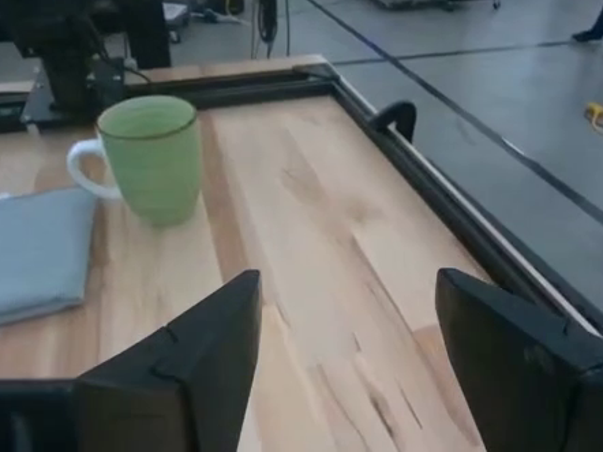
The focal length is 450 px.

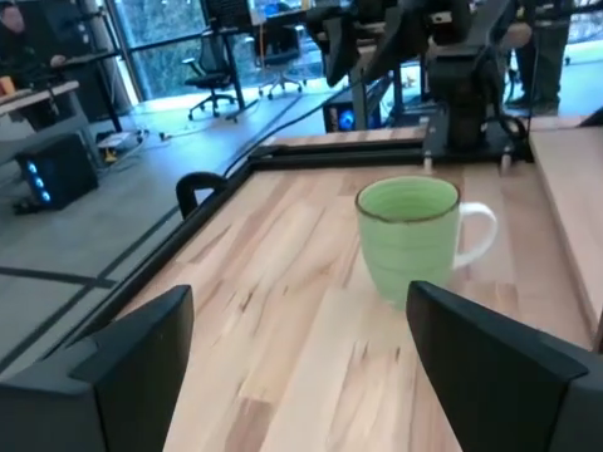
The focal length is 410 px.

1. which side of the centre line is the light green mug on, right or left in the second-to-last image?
left
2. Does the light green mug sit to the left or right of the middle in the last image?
right
